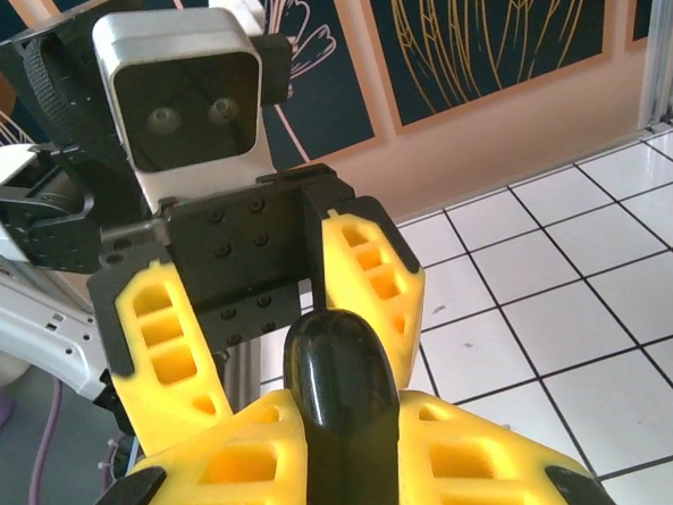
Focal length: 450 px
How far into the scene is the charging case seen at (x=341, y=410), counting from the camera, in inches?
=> roughly 3 in
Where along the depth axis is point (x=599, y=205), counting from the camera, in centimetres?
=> roughly 58 cm
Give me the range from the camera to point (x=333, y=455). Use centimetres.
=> roughly 8 cm
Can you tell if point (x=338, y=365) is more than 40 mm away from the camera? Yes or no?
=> yes
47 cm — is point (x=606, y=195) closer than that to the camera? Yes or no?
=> no
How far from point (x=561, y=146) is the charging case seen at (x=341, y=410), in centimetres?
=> roughly 77 cm
